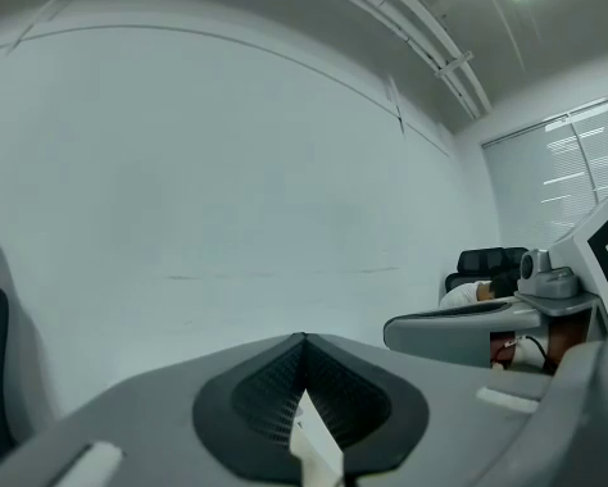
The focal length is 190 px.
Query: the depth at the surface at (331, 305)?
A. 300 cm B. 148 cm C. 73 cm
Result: C. 73 cm
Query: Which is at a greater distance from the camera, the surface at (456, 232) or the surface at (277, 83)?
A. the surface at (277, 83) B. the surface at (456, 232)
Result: B. the surface at (456, 232)
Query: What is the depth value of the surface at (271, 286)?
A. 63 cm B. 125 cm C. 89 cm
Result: A. 63 cm
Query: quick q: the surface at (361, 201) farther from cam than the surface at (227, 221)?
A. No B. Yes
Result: B. Yes
